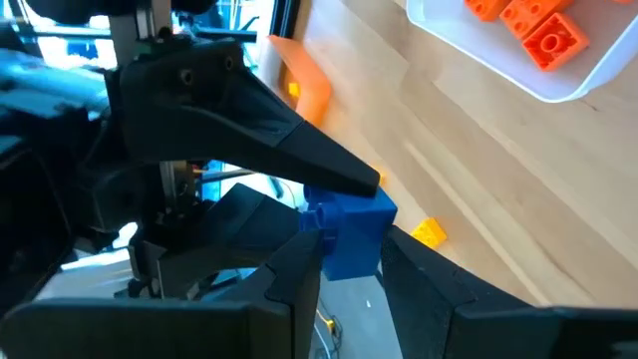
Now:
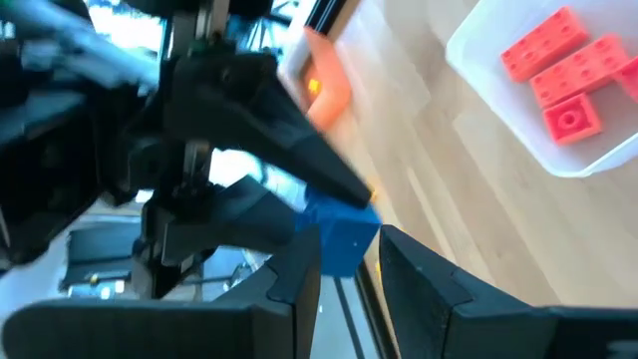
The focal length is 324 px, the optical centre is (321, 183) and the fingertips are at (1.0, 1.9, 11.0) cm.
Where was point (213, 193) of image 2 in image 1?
[204, 212]
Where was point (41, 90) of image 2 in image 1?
out of view
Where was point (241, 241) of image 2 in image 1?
[244, 259]
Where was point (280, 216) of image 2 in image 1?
[282, 222]
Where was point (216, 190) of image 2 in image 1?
[206, 208]
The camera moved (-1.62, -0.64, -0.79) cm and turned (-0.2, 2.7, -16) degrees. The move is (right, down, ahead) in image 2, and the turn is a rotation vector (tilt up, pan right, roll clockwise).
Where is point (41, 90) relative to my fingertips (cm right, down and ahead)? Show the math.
Match in image 1: out of view, so can't triangulate
Depth by eye ≈ 12.1 cm
Right of the camera = (x - centre x) × depth / focal length = (41 - 321) × 12.1 / 324 = -10.5 cm
Down from the camera = (y - centre y) × depth / focal length = (90 - 183) × 12.1 / 324 = -3.5 cm
From the fingertips = (right, down, depth) - fingertips = (-10.5, -3.5, 12.1) - (1.0, 1.9, 11.0) = (-11.5, -5.4, 1.1) cm
Is that point where the fingertips would close? no
